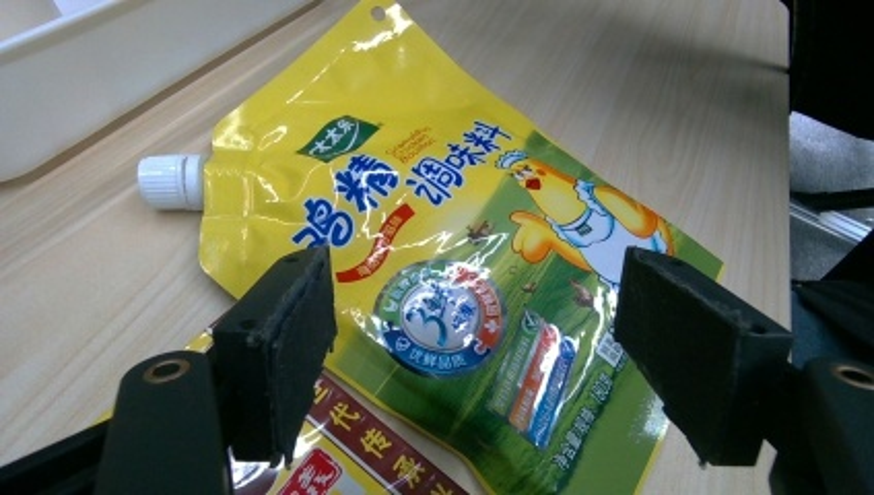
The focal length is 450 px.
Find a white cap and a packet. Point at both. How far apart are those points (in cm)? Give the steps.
White cap: at (172, 172), depth ≈ 15.9 cm
Packet: at (378, 161), depth ≈ 17.6 cm
Offset in the image plane ≈ 7.2 cm
Depth offset = 17.6 - 15.9 = 1.7 cm
Total distance = √(offset in the image plane² + depth offset²) = √(7.2² + 1.7²) = 7.4 cm
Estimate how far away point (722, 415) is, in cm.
7.0
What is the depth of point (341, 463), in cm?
11.2
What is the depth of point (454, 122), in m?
0.204
